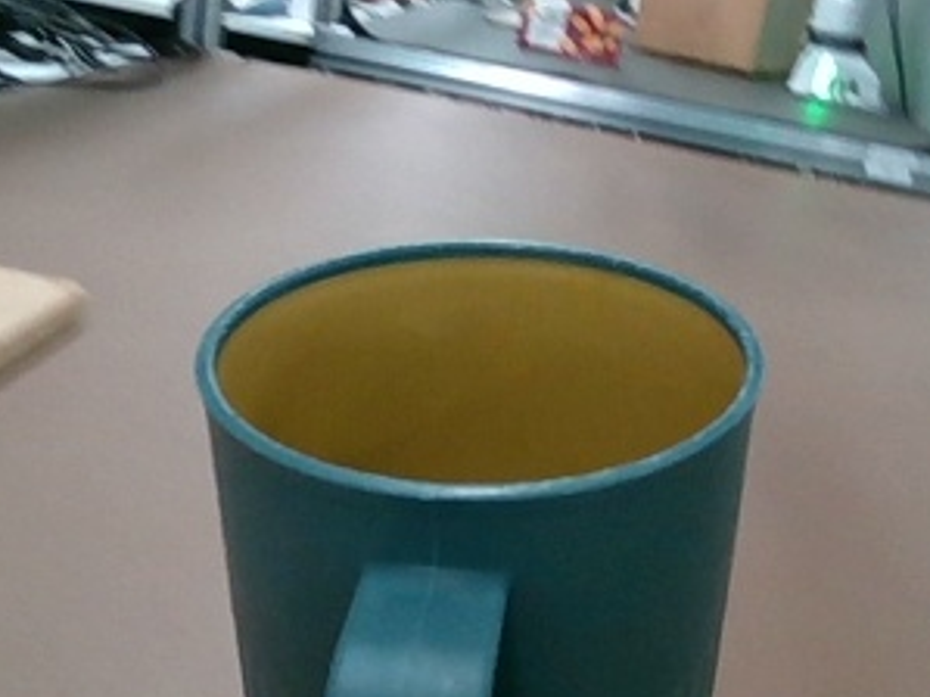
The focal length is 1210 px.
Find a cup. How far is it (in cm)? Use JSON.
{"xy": [483, 443], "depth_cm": 20.9}
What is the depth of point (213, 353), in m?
0.163
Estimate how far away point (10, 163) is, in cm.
80.2
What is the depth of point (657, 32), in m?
2.783
